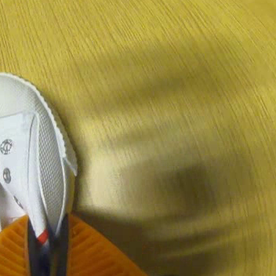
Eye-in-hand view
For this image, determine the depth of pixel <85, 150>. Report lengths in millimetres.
About 187 millimetres
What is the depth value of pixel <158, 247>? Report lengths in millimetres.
About 178 millimetres
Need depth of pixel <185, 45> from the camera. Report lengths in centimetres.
About 20.0 centimetres
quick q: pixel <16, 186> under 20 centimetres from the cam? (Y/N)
Y
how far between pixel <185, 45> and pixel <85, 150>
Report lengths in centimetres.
About 12.6 centimetres
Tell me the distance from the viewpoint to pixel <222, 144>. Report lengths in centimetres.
About 18.7 centimetres
